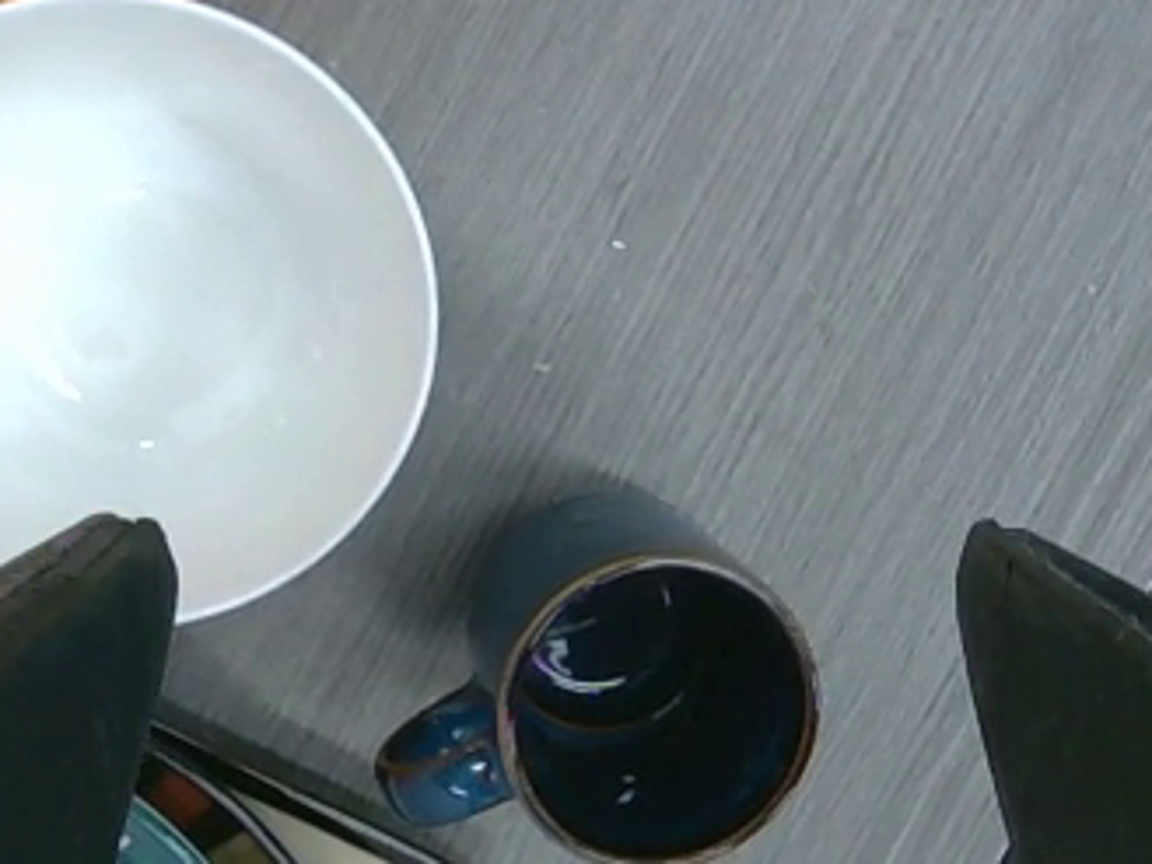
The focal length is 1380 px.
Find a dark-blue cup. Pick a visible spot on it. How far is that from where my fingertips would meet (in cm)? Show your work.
Where the fingertips would meet: at (560, 550), depth ≈ 14.9 cm
Dark-blue cup: at (639, 704), depth ≈ 32.1 cm
Forward = object depth - fingertip depth = 32.1 - 14.9 = 17.2 cm
Right of the fingertips ≈ 1.4 cm
Down from the fingertips ≈ 5.7 cm
Distance = √(forward² + right² + down²) = √(17.2² + 1.4² + 5.7²) = 18.2 cm
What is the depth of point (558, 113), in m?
0.33
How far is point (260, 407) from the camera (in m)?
0.30
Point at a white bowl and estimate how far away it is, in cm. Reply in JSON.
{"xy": [110, 253], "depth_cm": 29.6}
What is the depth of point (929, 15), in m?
0.34
